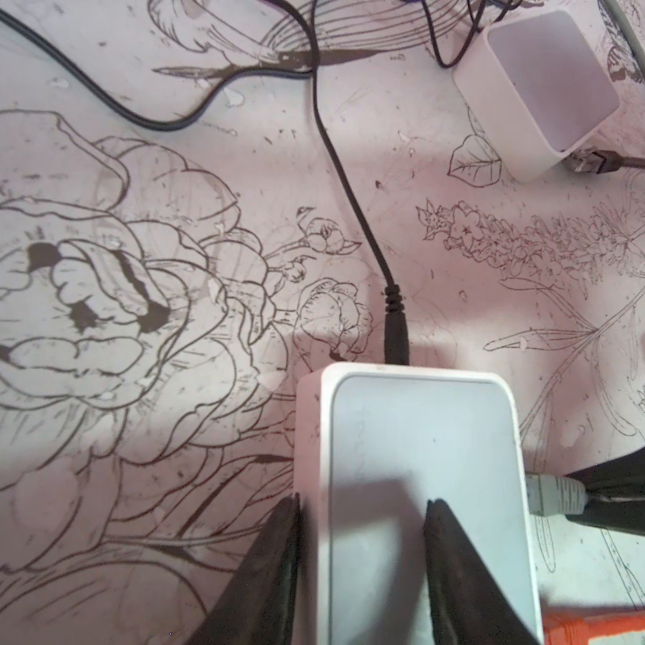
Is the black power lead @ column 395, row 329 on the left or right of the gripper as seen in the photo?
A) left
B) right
B
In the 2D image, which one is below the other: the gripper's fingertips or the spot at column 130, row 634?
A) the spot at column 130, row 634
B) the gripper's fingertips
A
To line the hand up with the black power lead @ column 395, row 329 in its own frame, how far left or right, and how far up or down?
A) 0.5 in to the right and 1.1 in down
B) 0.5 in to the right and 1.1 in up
B
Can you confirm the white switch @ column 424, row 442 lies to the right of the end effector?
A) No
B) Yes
B
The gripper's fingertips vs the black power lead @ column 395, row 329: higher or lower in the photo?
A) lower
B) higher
A
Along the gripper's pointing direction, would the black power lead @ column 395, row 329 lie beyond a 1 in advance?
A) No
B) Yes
B
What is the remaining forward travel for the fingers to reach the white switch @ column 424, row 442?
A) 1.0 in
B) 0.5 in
B
